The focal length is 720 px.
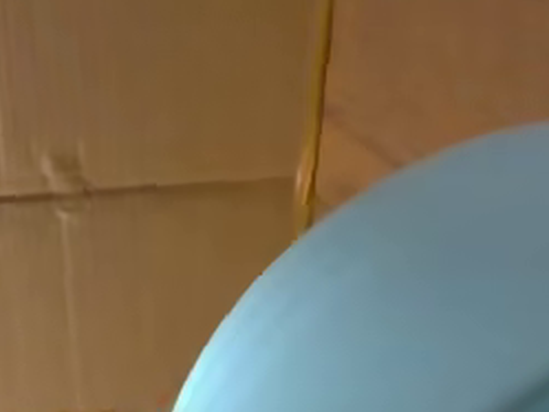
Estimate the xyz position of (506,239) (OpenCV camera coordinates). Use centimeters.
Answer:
(2.1, 0.3, 7.0)

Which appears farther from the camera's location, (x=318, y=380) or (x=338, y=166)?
(x=338, y=166)

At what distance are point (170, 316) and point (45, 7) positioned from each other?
245mm

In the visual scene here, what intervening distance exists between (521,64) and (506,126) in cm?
2.5

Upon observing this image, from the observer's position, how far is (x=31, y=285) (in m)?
0.50

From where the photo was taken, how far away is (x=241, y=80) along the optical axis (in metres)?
0.49

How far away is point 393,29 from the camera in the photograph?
40.4 cm

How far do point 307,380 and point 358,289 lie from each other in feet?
0.04

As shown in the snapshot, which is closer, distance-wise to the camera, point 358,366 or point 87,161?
point 358,366

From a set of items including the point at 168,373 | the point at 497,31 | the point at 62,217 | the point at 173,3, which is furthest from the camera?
the point at 168,373

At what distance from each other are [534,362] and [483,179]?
0.100ft

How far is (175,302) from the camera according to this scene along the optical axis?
1.775 ft

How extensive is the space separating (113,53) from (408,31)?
0.594ft

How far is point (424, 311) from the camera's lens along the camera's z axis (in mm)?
68

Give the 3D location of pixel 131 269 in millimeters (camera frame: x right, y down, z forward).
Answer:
(-106, 47, 518)

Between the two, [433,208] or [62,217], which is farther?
[62,217]

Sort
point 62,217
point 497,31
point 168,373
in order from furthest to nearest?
point 168,373 → point 62,217 → point 497,31

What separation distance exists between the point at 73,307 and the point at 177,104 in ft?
0.55

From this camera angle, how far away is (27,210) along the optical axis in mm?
472

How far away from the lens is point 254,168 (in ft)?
1.70

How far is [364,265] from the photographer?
0.08 m

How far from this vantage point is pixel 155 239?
0.52 meters

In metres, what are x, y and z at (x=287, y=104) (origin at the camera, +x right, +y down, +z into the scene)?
(0.007, -0.069, 0.507)
